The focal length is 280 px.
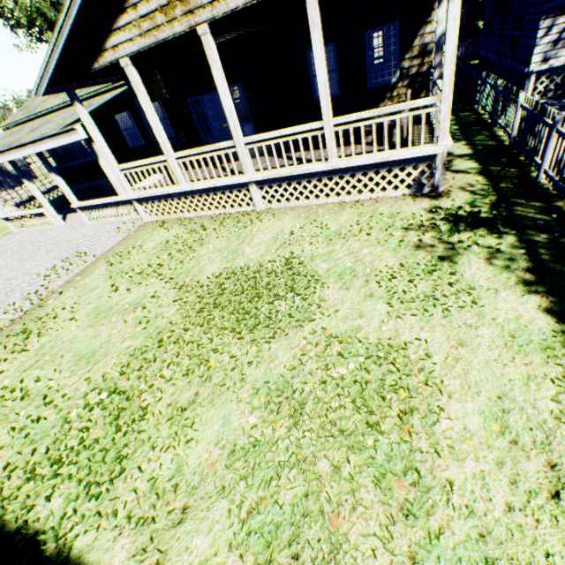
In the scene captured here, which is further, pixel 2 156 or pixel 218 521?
pixel 2 156

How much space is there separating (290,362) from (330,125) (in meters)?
5.73

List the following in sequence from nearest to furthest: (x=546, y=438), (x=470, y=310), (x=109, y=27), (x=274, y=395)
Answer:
(x=546, y=438) → (x=274, y=395) → (x=470, y=310) → (x=109, y=27)

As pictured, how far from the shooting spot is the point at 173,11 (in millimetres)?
6324

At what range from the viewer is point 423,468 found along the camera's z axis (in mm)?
2775

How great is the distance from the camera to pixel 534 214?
17.8 ft

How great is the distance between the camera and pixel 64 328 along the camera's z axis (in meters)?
6.38

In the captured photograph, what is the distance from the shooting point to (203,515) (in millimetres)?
2924

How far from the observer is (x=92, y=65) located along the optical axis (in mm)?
7668

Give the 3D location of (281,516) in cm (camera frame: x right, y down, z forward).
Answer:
(-1, 228, 275)

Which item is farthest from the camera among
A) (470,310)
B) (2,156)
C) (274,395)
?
(2,156)

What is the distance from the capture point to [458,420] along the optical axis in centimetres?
302

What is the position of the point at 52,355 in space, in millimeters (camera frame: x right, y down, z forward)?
(-4652, 1473, 5715)

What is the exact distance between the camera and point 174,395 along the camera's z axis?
419 cm

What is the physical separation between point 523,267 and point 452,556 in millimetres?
4076

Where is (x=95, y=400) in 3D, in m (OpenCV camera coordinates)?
(-2.97, 1.88, 4.50)

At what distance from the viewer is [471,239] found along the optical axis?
206 inches

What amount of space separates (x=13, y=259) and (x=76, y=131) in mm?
6106

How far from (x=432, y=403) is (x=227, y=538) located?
2.54 m

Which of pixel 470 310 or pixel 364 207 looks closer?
pixel 470 310

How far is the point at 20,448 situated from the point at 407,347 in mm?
5761

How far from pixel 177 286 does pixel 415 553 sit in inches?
234

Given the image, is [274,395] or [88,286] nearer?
[274,395]
